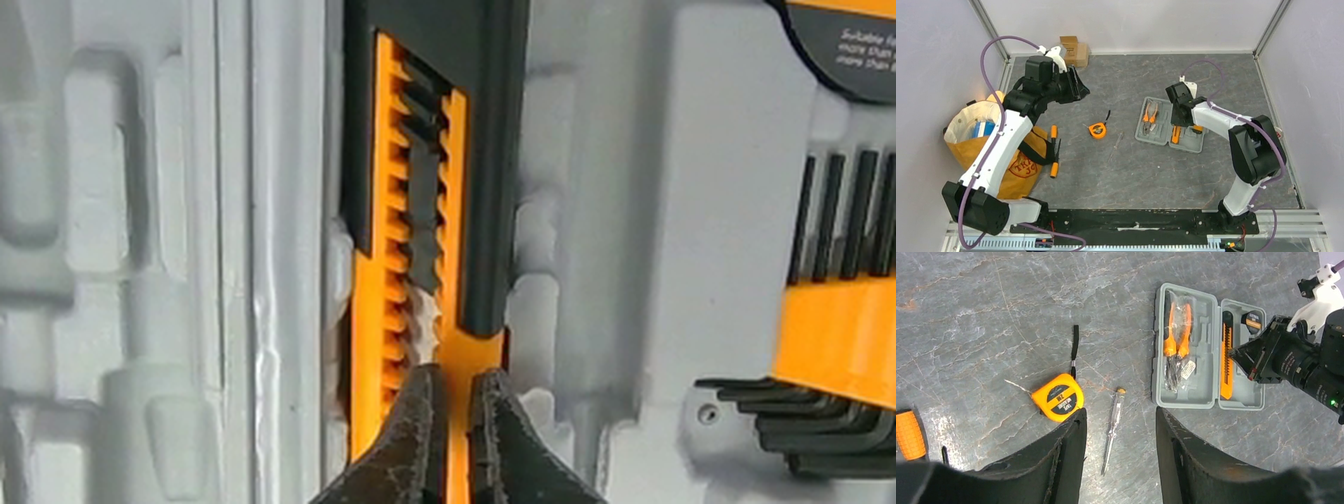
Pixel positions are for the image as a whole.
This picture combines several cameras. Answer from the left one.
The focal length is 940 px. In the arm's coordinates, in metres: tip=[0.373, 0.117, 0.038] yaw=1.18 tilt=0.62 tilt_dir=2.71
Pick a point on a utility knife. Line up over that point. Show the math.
Utility knife: at (428, 111)
Going straight down, the gripper lands at: (457, 373)
Offset right in the picture ~ -0.004 m
Offset up in the picture ~ 0.044 m
Picture right, in the arm's axes = (cos(yaw), sin(yaw)) = (cos(1.18), sin(1.18)) = (0.381, 0.925)
Picture up, in the arm's axes = (-sin(yaw), cos(yaw)) = (-0.925, 0.381)
Move = offset right * picture right + offset up * picture up = -0.004 * (0.381, 0.925) + 0.044 * (-0.925, 0.381) = (-0.042, 0.013) m
Goal = tip + move = (0.373, 0.117) + (-0.042, 0.013) = (0.331, 0.130) m
Length of the move = sqrt((-0.042)**2 + 0.013**2) = 0.044 m
Lined up before moving (within 0.02 m)? 0.044 >= 0.02, so no
